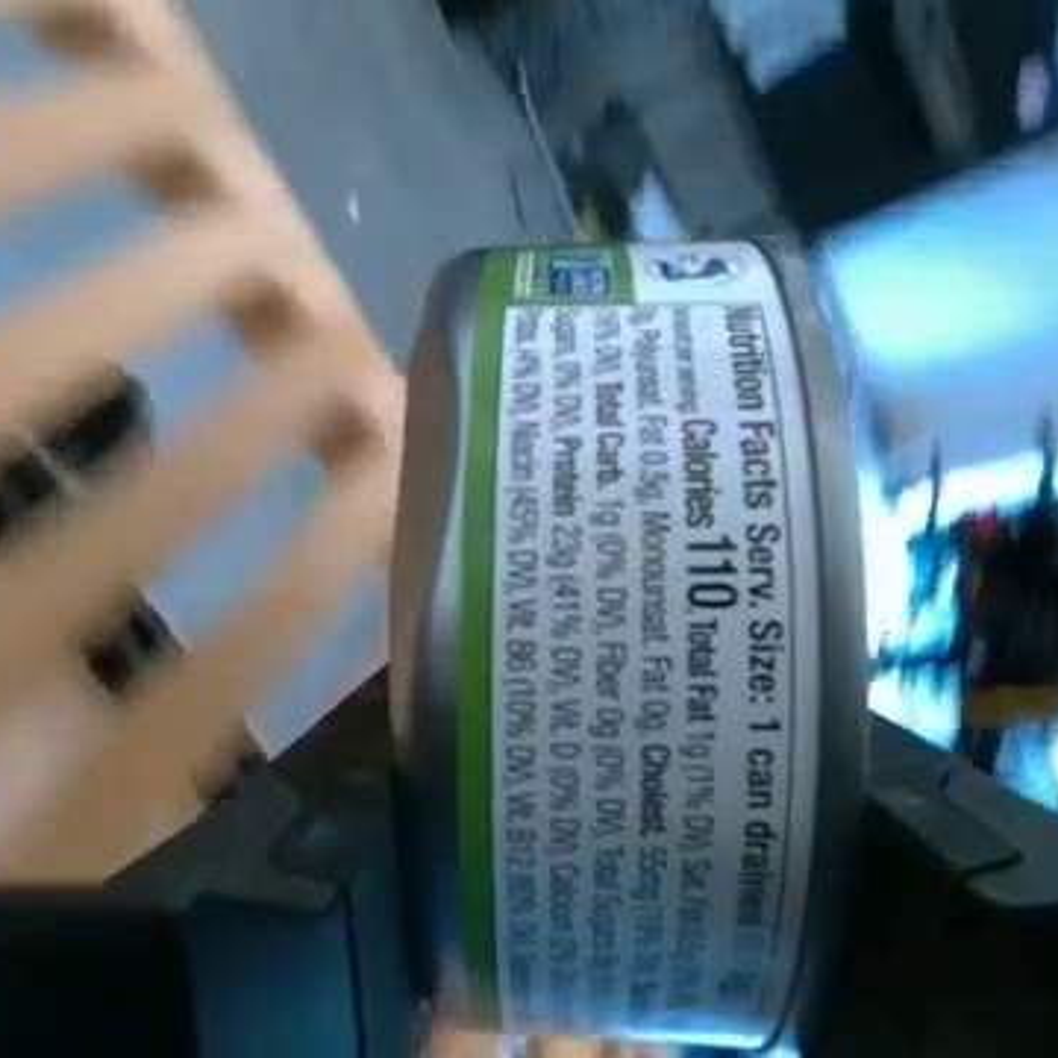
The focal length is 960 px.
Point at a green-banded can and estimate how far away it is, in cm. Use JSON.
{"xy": [621, 633], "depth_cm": 6.5}
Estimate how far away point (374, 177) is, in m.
1.990
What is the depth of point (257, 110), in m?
1.754
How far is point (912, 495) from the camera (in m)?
4.102
